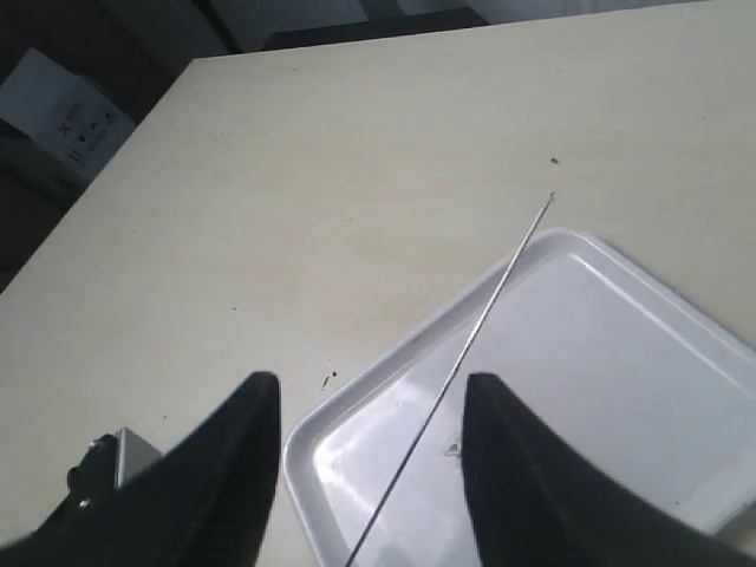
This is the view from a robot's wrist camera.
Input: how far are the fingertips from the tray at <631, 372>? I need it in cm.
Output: Around 25.3 cm
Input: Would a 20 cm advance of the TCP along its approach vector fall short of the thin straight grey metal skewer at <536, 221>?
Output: Yes
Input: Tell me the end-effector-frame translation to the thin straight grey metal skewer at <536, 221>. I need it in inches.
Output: Right 4.8 in / down 2.0 in / forward 11.9 in
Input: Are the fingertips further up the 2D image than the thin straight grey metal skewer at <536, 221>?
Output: No
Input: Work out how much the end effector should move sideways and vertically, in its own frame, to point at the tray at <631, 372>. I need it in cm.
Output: Right 14.5 cm / down 10.2 cm
